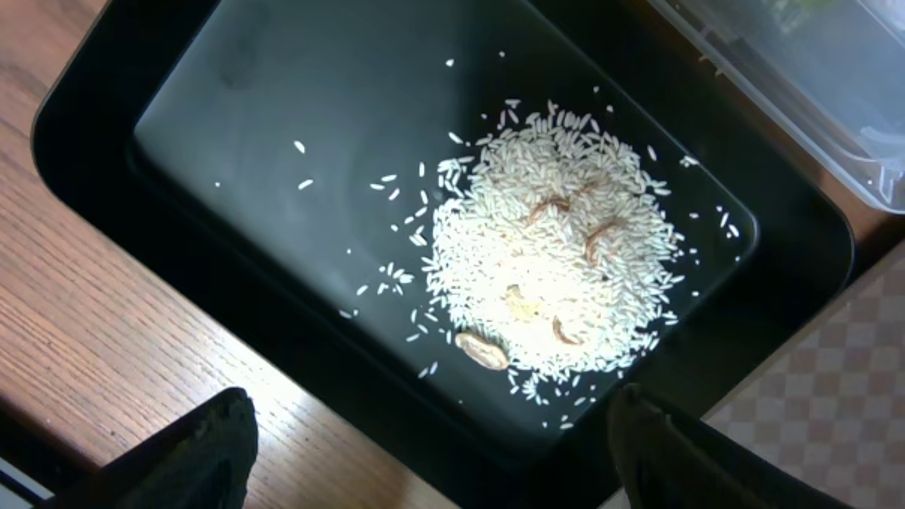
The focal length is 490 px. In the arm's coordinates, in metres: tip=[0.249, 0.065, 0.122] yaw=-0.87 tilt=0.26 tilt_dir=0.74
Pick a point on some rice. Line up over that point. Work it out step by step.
Rice: at (553, 237)
Where the gripper would land: (430, 260)
Gap right in the image ≈ 0.054 m
Gap up in the image ≈ 0.012 m
Image right, in the arm's axes = (cos(yaw), sin(yaw)) = (cos(-0.87), sin(-0.87)) = (0.645, -0.764)
Image up, in the arm's axes = (-sin(yaw), cos(yaw)) = (0.764, 0.645)
Move = gap right · image right + gap up · image up = 0.054 · (0.645, -0.764) + 0.012 · (0.764, 0.645) = (0.044, -0.034) m
New position = tip + move = (0.249, 0.065) + (0.044, -0.034) = (0.293, 0.031) m
Length of the move = √(0.044² + (-0.034)²) = 0.056 m
Lined up to begin with (within 0.02 m)? 0.056 ≥ 0.02, so no
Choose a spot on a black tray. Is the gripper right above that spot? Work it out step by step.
Black tray: at (313, 68)
Where the gripper would land: (430, 260)
Gap right in the image ≈ -0.050 m
Gap up in the image ≈ 0.083 m
Image right, in the arm's axes = (cos(yaw), sin(yaw)) = (cos(-0.87), sin(-0.87)) = (0.645, -0.764)
Image up, in the arm's axes = (-sin(yaw), cos(yaw)) = (0.764, 0.645)
Move = gap right · image right + gap up · image up = -0.050 · (0.645, -0.764) + 0.083 · (0.764, 0.645) = (0.031, 0.092) m
New position = tip + move = (0.249, 0.065) + (0.031, 0.092) = (0.280, 0.157) m
Length of the move = √(0.031² + 0.092²) = 0.097 m
Lined up (within 0.02 m)? 0.097 ≥ 0.02, so no
